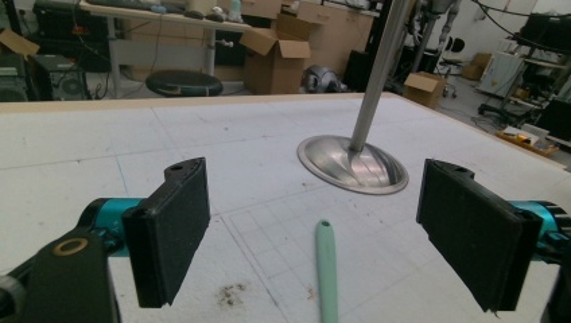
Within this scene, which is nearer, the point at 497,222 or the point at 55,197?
the point at 497,222

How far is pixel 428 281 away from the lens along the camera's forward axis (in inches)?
9.29

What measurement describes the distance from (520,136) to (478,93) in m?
2.243

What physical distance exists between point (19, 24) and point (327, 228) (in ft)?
9.759

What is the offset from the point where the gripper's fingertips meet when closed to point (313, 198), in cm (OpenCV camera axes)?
(1.9, 3.2, 19.5)

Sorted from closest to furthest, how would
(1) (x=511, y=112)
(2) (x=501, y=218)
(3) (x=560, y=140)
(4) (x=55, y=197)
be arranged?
(2) (x=501, y=218), (4) (x=55, y=197), (3) (x=560, y=140), (1) (x=511, y=112)

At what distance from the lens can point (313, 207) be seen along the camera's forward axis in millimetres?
295

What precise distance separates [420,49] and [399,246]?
12.440ft

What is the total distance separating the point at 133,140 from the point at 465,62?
206.57 inches

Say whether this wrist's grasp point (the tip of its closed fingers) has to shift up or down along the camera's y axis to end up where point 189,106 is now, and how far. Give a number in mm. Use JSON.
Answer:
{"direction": "up", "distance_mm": 95}

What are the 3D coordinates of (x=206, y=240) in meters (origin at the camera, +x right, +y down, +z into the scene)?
(-0.064, 0.064, 0.235)

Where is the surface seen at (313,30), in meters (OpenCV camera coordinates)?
(0.278, -1.332, 2.960)

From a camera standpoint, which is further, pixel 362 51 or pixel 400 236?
pixel 362 51

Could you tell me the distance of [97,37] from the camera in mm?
2129

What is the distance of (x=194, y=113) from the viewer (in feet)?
1.469

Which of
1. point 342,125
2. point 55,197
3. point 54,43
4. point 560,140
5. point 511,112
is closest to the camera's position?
point 55,197

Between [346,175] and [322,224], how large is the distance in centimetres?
9.8

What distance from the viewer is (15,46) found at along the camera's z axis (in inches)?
77.14

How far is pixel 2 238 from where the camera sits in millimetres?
204

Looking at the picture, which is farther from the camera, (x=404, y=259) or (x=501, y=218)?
(x=404, y=259)

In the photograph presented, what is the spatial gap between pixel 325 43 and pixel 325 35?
0.274 feet

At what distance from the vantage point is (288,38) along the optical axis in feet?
8.119

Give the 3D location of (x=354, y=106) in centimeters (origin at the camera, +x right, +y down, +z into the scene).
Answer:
(14.7, -11.6, 62.1)

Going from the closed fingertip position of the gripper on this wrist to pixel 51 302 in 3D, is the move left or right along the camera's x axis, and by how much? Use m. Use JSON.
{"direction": "left", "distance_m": 0.047}

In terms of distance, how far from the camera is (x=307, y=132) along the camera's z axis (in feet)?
1.508

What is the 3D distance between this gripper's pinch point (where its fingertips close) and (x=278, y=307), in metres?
0.123

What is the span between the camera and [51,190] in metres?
0.254
